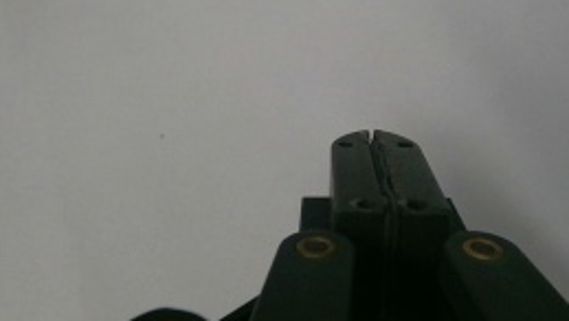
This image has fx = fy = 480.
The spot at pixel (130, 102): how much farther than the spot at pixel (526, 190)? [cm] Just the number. 4.9
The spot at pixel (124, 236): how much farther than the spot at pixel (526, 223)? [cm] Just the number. 3.6
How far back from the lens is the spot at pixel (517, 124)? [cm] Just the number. 12.4
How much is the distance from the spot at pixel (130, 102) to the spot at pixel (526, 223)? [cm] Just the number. 12.9
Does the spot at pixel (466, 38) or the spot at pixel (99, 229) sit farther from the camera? spot at pixel (99, 229)
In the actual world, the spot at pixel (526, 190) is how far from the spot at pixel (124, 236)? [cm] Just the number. 11.8
